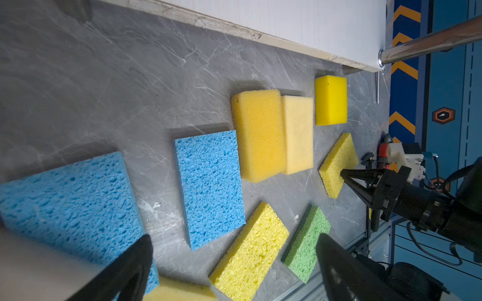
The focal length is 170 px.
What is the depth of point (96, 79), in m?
0.151
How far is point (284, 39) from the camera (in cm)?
18.2
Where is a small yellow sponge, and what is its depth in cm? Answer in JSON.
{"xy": [240, 272], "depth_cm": 22.8}
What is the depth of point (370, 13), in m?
0.293
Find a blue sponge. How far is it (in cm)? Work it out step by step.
Position in the image: (71, 207)
Endpoints: (56, 168), (82, 258)
Span in the image = sqrt((82 - 56)^2 + (258 - 168)^2) = 94 px
Physical span ≈ 6.9 cm
Distance = focal length * physical span / span in the image = 170 * 6.9 / 94 = 12.5 cm
